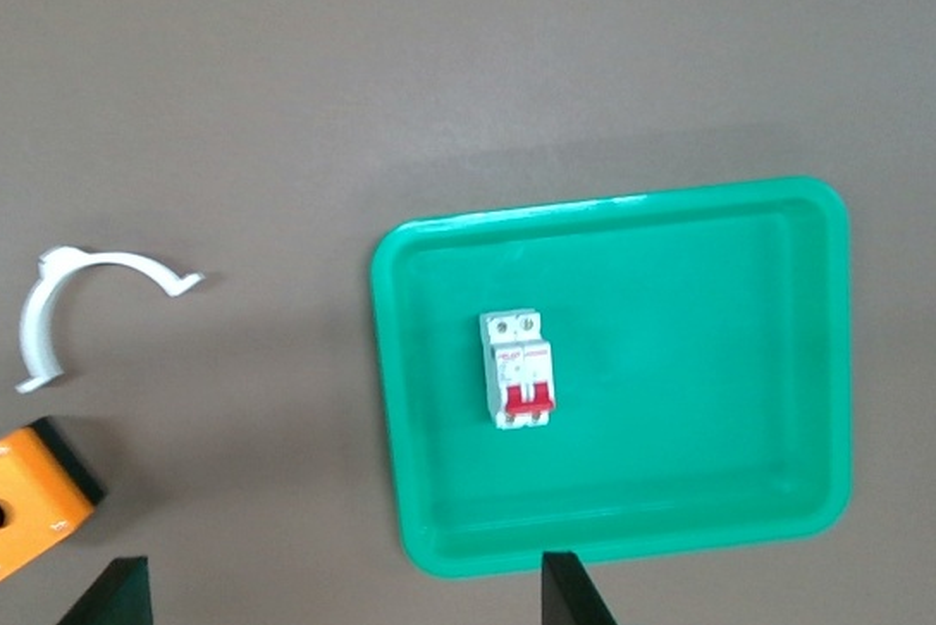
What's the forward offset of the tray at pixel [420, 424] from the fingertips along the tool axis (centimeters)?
32.6cm
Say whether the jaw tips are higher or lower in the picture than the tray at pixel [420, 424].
lower
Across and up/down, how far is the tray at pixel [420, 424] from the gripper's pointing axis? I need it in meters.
right: 0.037m, down: 0.053m
